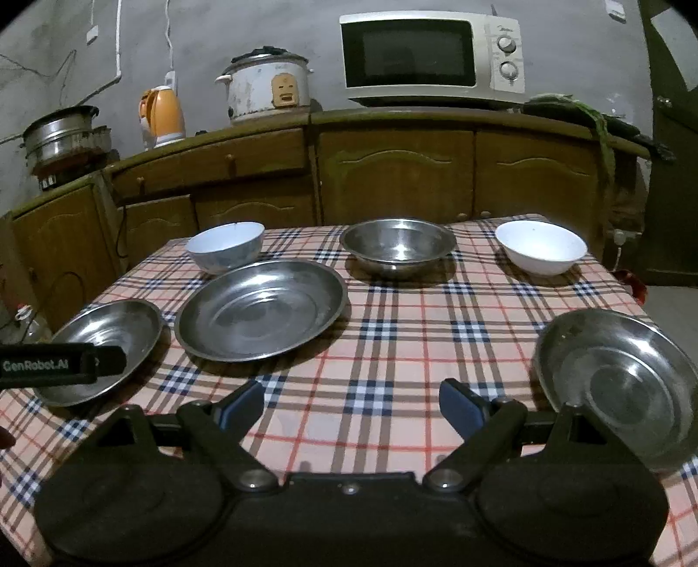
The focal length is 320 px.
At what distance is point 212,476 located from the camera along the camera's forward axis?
5.2cm

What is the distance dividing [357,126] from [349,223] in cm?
24.2

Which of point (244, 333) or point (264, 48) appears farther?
point (264, 48)

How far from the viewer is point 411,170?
69.4cm

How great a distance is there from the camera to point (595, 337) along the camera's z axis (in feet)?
0.92

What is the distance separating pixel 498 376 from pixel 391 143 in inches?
23.28

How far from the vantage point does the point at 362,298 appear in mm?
412

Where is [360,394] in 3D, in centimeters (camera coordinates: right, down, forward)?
(0.9, 7.5, 27.2)

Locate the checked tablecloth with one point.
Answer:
[393, 340]

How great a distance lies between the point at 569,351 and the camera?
0.27m

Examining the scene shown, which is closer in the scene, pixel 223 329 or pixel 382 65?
pixel 223 329

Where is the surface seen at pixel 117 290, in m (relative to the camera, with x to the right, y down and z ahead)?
(-0.419, -0.028, 0.477)

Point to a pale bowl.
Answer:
(227, 247)

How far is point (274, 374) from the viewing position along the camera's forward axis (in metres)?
0.30

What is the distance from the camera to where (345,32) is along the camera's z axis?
59.4 centimetres

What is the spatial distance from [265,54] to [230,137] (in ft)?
1.03

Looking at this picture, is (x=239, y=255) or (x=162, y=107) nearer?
(x=239, y=255)

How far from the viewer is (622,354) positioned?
0.26m

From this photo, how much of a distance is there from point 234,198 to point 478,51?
2.447 feet
